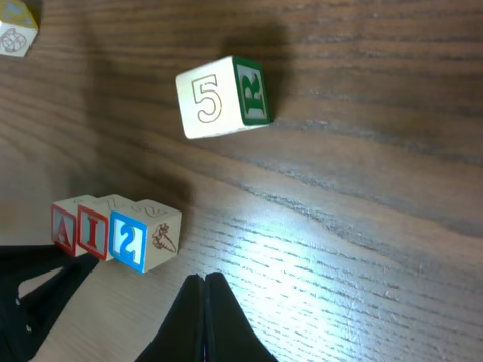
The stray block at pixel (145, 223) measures 4.0cm across.
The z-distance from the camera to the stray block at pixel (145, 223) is 17.5cm.
